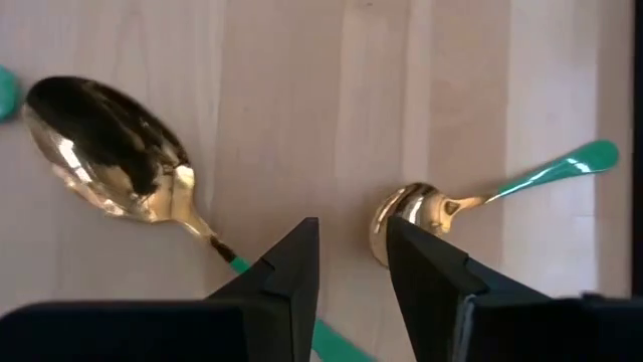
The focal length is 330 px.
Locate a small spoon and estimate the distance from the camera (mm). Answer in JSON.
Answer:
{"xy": [422, 217], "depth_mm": 142}

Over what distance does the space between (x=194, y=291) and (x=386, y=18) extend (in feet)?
0.468

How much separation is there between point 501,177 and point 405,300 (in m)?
0.115

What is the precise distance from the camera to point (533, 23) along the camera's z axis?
0.598 feet

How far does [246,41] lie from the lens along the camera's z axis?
13.0 centimetres

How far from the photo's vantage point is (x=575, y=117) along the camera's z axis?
0.624 feet

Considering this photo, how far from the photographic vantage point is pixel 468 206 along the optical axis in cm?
15.8

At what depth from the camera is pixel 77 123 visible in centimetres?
10.0

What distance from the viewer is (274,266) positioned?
7.0cm

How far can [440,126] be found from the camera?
15.9 cm

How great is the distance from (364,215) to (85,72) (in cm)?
11.7

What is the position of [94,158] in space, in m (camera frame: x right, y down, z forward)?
(-0.071, -0.007, 0.102)

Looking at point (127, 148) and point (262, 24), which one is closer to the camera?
point (127, 148)

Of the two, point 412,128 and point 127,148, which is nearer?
point 127,148

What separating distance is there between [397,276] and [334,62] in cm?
9.4

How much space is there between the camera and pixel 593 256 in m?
0.190

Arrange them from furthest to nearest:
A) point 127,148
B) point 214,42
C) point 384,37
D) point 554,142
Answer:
point 554,142, point 384,37, point 214,42, point 127,148

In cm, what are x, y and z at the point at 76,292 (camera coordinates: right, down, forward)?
(-8.1, 3.7, 10.8)

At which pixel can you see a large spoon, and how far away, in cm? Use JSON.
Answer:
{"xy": [111, 151], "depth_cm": 10.3}
